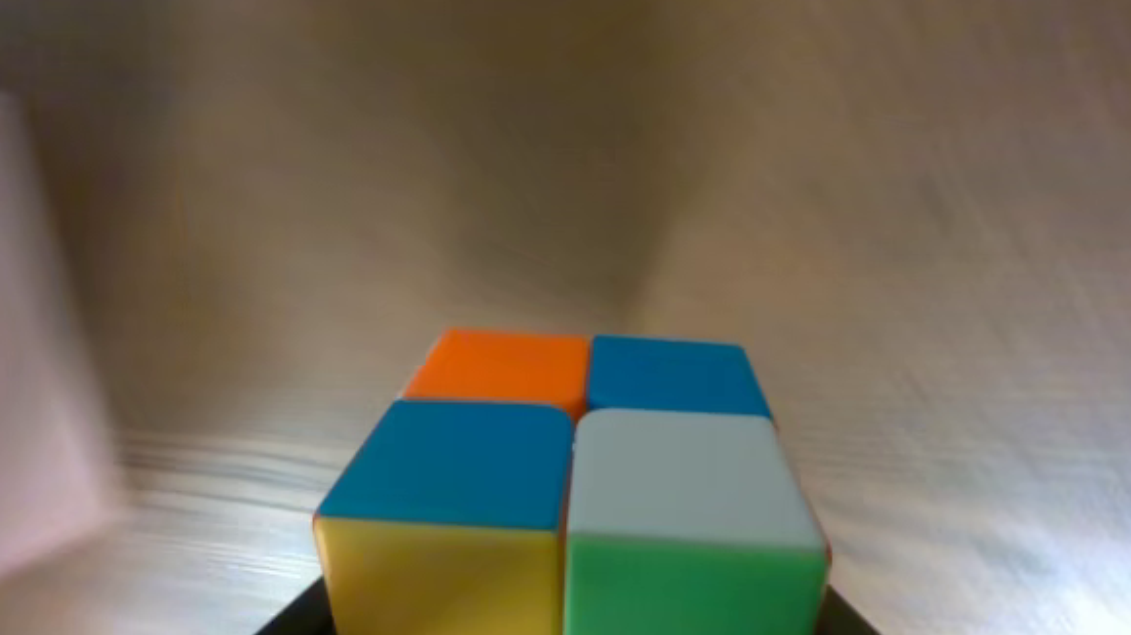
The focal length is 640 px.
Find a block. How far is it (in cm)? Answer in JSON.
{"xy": [696, 540], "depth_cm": 6.2}
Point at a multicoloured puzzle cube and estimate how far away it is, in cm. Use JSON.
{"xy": [571, 540], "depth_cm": 6.3}
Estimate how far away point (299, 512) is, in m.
0.24
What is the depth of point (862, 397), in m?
0.15
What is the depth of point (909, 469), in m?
0.15
